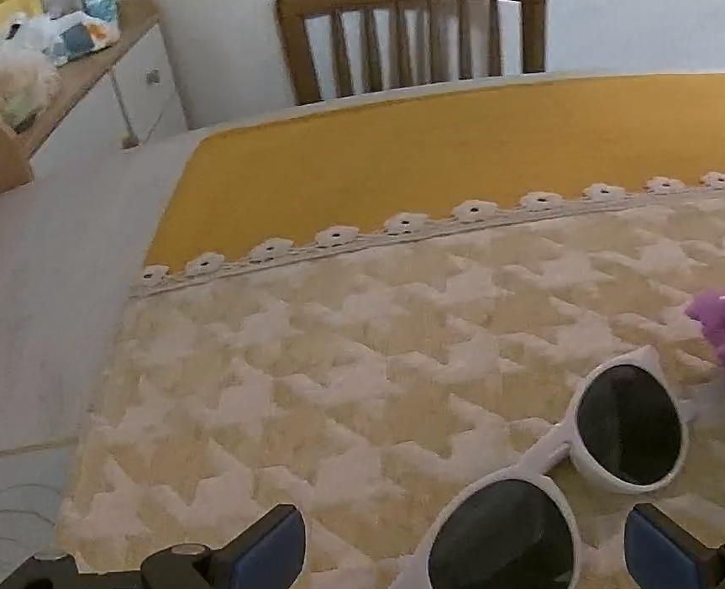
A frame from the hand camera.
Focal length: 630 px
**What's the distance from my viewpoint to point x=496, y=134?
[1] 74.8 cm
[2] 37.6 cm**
[2]

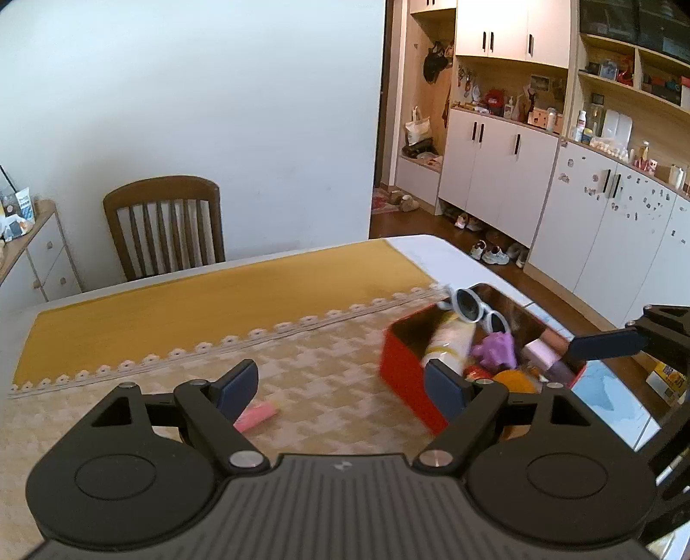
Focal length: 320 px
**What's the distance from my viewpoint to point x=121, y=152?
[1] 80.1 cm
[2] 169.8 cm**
[1]

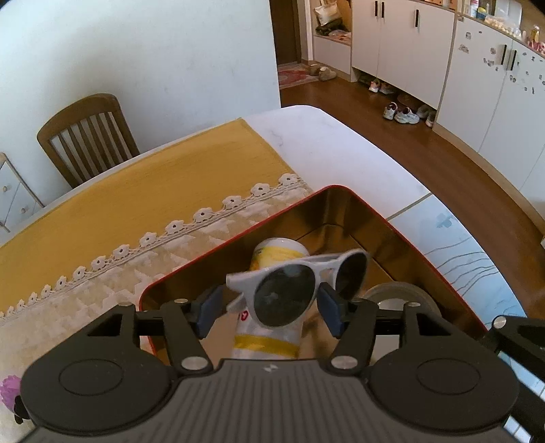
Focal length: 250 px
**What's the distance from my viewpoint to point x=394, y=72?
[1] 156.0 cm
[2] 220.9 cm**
[1]

